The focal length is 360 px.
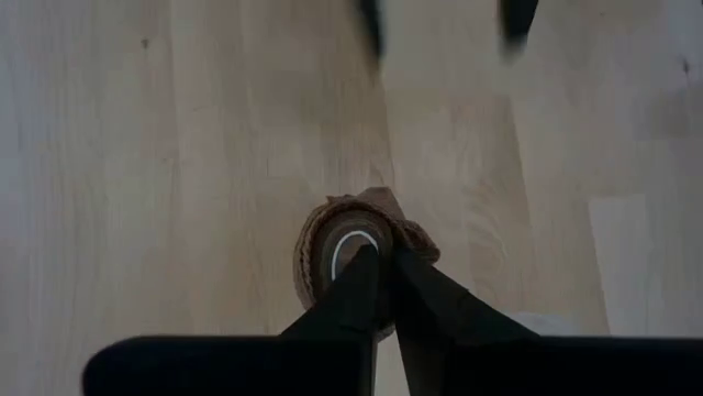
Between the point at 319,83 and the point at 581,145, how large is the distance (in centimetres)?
18.3

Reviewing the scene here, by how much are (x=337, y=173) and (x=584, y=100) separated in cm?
18.1

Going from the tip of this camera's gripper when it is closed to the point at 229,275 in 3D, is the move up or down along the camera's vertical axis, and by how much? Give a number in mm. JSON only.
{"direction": "down", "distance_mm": 25}

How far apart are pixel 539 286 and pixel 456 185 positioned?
0.279 feet

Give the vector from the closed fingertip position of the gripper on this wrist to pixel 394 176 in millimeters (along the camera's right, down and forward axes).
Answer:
(16, -35, 117)

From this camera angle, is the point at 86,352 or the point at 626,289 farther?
the point at 626,289

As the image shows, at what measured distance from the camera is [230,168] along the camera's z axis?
0.216 m

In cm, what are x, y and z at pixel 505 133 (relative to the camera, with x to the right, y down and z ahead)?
(10.2, -4.5, 23.7)

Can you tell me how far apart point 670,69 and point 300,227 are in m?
0.287

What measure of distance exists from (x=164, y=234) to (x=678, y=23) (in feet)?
1.262

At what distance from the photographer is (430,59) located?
0.237m

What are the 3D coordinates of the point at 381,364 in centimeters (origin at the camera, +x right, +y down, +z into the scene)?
(1.7, 9.9, 21.4)

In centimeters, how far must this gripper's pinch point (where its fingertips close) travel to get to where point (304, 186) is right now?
12.1

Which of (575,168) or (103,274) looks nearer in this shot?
(103,274)

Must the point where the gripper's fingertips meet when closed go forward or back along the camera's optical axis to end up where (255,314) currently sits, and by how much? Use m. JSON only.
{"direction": "forward", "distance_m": 0.100}

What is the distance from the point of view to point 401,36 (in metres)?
0.237

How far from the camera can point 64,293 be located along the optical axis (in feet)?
0.654

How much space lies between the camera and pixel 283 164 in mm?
220

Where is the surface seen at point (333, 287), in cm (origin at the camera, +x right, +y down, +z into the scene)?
(-0.4, 1.8, 7.6)

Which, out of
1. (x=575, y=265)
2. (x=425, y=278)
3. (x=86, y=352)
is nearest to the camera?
(x=425, y=278)

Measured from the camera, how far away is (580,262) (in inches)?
9.19

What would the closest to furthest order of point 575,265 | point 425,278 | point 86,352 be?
1. point 425,278
2. point 86,352
3. point 575,265

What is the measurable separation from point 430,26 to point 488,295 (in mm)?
181

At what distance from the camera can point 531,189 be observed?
23.5 cm

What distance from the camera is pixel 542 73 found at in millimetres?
245

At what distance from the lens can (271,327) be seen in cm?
20.9

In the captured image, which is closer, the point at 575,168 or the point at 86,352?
the point at 86,352
